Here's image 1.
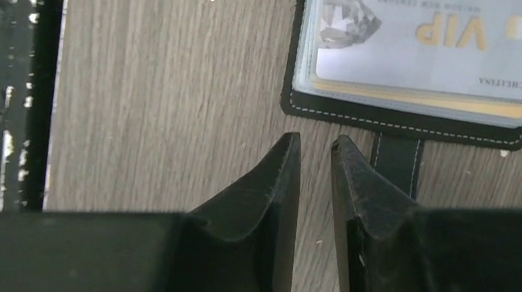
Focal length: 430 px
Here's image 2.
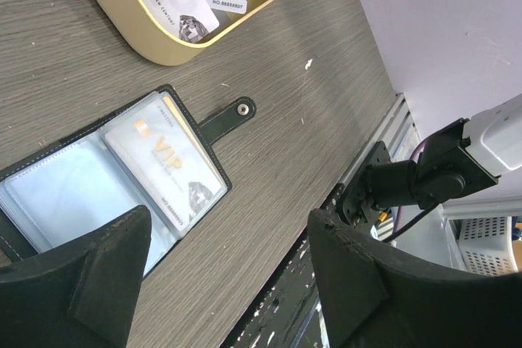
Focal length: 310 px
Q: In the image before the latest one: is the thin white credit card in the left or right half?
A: right
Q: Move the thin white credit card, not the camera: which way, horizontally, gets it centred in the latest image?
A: right
